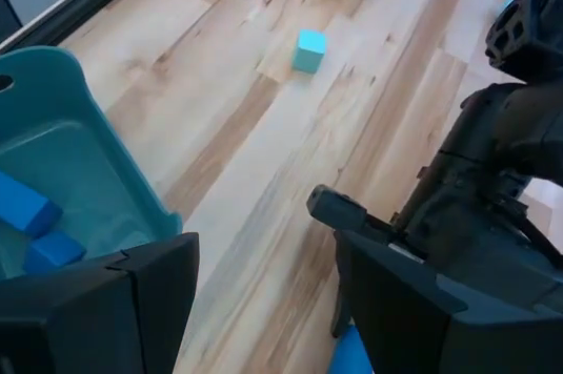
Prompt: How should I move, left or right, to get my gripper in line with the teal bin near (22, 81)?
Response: left

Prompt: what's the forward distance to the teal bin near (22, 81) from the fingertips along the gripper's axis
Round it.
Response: ~19 cm

